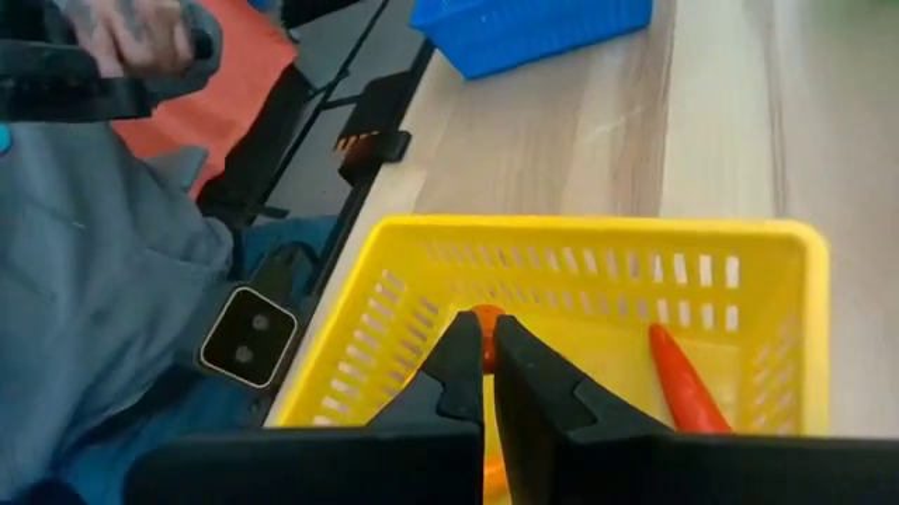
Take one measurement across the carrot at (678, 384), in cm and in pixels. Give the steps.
Physical size ≈ 1.3 cm
Edges: (663, 393), (697, 374)
Apparent size = √((697 − 663)² + (393 − 374)²) = 39 px
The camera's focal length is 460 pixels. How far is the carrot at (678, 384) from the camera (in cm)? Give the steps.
Distance = focal length × physical size ÷ apparent size = 460 × 1.3 ÷ 39 = 15.3 cm
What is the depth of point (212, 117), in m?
1.97
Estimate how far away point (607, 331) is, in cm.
18.0
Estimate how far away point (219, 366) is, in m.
0.22
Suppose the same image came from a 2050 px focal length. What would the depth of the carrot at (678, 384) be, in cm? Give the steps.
Distance = focal length × physical size ÷ apparent size = 2050 × 1.3 ÷ 39 = 68.3 cm
